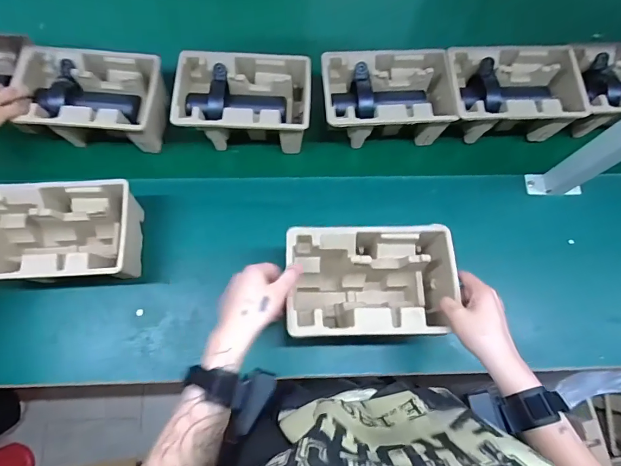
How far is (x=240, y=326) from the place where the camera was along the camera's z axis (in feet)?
1.402

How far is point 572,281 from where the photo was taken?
1.456m

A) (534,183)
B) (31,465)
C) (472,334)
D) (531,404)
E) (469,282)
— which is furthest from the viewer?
(31,465)

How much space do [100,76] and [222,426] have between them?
626mm

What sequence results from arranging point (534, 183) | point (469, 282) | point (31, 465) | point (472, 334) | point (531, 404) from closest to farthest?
point (531, 404), point (472, 334), point (469, 282), point (534, 183), point (31, 465)

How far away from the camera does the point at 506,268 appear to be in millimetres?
1571

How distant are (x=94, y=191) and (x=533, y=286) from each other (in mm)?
1594

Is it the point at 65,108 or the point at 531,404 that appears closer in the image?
the point at 531,404

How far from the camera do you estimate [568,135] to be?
76.7 centimetres

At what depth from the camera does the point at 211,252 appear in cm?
66.7

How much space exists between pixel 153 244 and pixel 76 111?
245mm

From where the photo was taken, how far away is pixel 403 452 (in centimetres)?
27.7

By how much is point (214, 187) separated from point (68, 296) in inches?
11.57

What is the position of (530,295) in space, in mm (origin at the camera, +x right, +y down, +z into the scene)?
(891, 253, 1604)

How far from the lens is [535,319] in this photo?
1.670m

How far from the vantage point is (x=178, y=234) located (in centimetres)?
64.8

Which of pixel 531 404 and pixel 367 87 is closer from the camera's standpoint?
pixel 531 404

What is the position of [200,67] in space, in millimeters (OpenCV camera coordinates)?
(-193, -289, 675)

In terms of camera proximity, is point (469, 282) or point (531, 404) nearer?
point (531, 404)

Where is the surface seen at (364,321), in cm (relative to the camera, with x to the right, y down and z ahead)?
(6.8, 11.1, 49.4)

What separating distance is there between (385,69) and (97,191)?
518mm

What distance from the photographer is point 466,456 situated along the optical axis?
0.259m

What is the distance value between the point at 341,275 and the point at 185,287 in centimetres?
26.5
